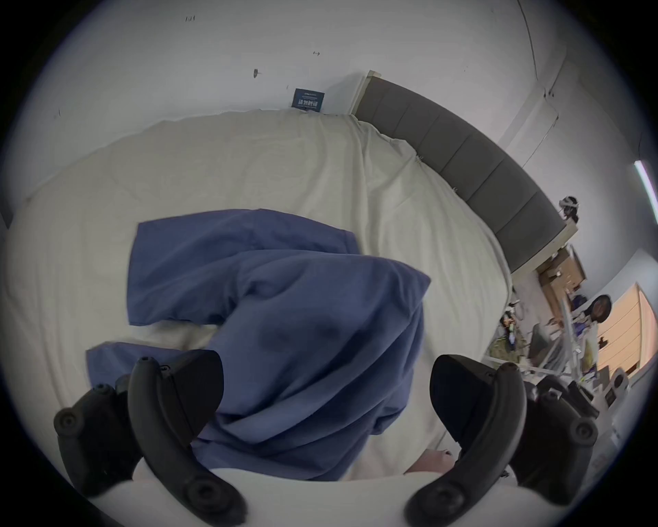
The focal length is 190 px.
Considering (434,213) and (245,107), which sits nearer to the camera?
(434,213)

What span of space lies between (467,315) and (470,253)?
212 mm

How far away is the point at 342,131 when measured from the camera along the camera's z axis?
65.5 cm

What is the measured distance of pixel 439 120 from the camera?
56.1cm

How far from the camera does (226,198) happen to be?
0.960 feet

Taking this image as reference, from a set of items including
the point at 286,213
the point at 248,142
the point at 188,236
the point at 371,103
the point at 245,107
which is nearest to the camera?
the point at 188,236

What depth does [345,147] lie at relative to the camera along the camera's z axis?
0.551 metres

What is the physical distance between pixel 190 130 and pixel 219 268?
559 mm

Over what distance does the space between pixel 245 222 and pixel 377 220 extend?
246mm

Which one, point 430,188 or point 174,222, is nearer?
point 174,222

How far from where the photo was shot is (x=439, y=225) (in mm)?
474

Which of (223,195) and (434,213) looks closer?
(223,195)

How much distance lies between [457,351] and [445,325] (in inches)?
2.21

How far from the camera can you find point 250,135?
451 millimetres

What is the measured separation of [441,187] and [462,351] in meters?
0.568

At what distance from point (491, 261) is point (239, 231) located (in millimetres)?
690

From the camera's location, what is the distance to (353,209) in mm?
372

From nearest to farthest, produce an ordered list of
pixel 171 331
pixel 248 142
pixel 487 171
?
pixel 171 331
pixel 248 142
pixel 487 171

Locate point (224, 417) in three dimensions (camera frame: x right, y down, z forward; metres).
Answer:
(-0.089, 0.130, 0.115)

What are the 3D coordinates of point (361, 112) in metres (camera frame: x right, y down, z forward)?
(0.175, -0.835, 0.844)

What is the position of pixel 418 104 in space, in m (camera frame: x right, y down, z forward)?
(0.390, -0.697, 0.598)

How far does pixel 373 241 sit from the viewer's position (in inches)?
13.19

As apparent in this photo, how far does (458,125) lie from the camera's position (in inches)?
20.22
